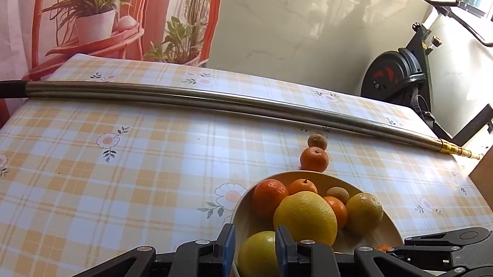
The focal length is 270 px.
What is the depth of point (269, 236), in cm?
20.7
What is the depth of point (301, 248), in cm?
10.5
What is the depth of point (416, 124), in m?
0.595
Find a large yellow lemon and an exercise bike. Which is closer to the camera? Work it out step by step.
Large yellow lemon: at (306, 213), depth: about 22.0 cm
Exercise bike: at (398, 78), depth: about 117.2 cm
Depths: 22.0 < 117.2
Closer to the camera: large yellow lemon
